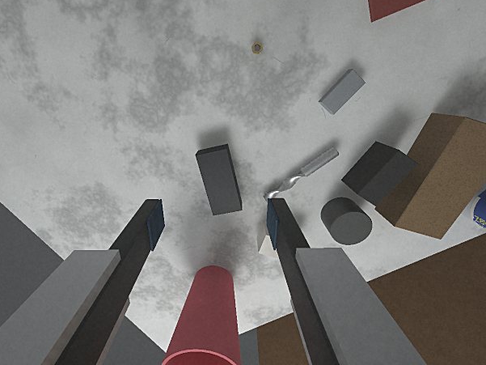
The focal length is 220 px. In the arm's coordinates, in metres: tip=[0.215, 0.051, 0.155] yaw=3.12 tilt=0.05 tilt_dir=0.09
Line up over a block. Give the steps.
Block: at (219, 179)
Going straight down, the gripper lands at: (222, 177)
Error right in the picture ≈ -0.003 m
Error up in the picture ≈ -0.002 m
Picture right, in the arm's axes = (cos(yaw), sin(yaw)) = (cos(3.12), sin(3.12)) = (-1.000, 0.022)
Picture up, in the arm's axes = (-sin(yaw), cos(yaw)) = (-0.022, -1.000)
Move = error right * picture right + error up * picture up = -0.003 * (-1.000, 0.022) + (-0.002) * (-0.022, -1.000) = (0.003, 0.002) m
Goal = tip + move = (0.215, 0.051) + (0.003, 0.002) = (0.218, 0.053) m
Length of the move = sqrt(0.003^2 + 0.002^2) = 0.004 m
Lined up before moving (within 0.02 m)? 0.004 < 0.02, so yes
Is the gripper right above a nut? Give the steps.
Nut: at (260, 46)
Going straight down, the gripper lands at: (222, 177)
Error right in the picture ≈ 0.037 m
Error up in the picture ≈ 0.127 m
Picture right, in the arm's axes = (cos(yaw), sin(yaw)) = (cos(3.12), sin(3.12)) = (-1.000, 0.022)
Picture up, in the arm's axes = (-sin(yaw), cos(yaw)) = (-0.022, -1.000)
Move = error right * picture right + error up * picture up = 0.037 * (-1.000, 0.022) + 0.127 * (-0.022, -1.000) = (-0.040, -0.126) m
Goal = tip + move = (0.215, 0.051) + (-0.040, -0.126) = (0.175, -0.075) m
Length of the move = sqrt((-0.040)^2 + (-0.126)^2) = 0.132 m
Lined up (within 0.02 m)? 0.132 >= 0.02, so no
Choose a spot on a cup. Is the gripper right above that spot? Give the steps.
Cup: at (207, 323)
Going straight down, the gripper lands at: (222, 177)
Error right in the picture ≈ -0.012 m
Error up in the picture ≈ -0.130 m
Picture right, in the arm's axes = (cos(yaw), sin(yaw)) = (cos(3.12), sin(3.12)) = (-1.000, 0.022)
Picture up, in the arm's axes = (-sin(yaw), cos(yaw)) = (-0.022, -1.000)
Move = error right * picture right + error up * picture up = -0.012 * (-1.000, 0.022) + (-0.130) * (-0.022, -1.000) = (0.015, 0.130) m
Goal = tip + move = (0.215, 0.051) + (0.015, 0.130) = (0.230, 0.181) m
Length of the move = sqrt(0.015^2 + 0.130^2) = 0.131 m
Lined up (within 0.02 m)? 0.131 >= 0.02, so no
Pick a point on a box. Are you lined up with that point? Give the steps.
Box: at (439, 176)
Going straight down, the gripper lands at: (222, 177)
Error right in the picture ≈ 0.207 m
Error up in the picture ≈ 0.010 m
Picture right, in the arm's axes = (cos(yaw), sin(yaw)) = (cos(3.12), sin(3.12)) = (-1.000, 0.022)
Picture up, in the arm's axes = (-sin(yaw), cos(yaw)) = (-0.022, -1.000)
Move = error right * picture right + error up * picture up = 0.207 * (-1.000, 0.022) + 0.010 * (-0.022, -1.000) = (-0.207, -0.005) m
Goal = tip + move = (0.215, 0.051) + (-0.207, -0.005) = (0.008, 0.046) m
Length of the move = sqrt((-0.207)^2 + (-0.005)^2) = 0.207 m
Lined up (within 0.02 m)? 0.207 >= 0.02, so no
